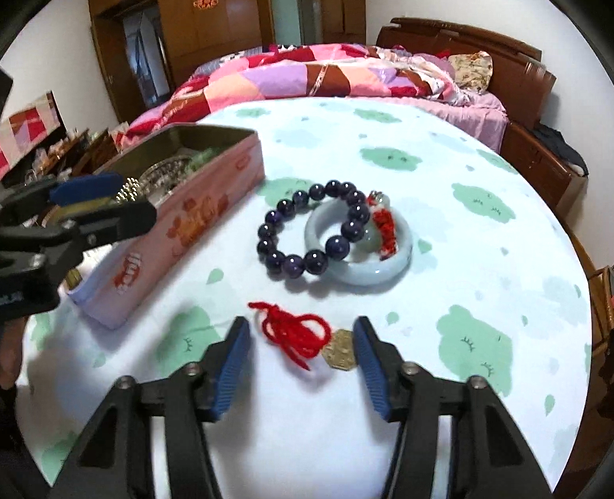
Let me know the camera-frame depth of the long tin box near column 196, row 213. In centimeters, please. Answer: 15.9 cm.
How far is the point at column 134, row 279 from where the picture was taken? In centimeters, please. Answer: 12.5 cm.
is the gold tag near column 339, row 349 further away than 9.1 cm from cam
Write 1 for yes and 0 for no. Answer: 1
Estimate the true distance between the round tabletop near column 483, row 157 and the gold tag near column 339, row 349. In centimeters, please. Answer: 29.3 cm.
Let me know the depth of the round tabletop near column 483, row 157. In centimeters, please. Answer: 23.1 cm.
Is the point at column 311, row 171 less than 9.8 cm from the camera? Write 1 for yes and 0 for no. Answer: 0
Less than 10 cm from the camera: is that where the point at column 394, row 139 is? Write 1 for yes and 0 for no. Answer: 0
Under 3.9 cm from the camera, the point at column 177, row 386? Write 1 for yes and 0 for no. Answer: 0
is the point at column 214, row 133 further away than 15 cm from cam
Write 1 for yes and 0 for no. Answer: 1
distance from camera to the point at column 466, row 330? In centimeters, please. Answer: 11.2 cm.
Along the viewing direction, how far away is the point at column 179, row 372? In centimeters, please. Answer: 6.8 cm.
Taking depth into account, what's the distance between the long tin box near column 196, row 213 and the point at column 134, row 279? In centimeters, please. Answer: 6.4 cm.
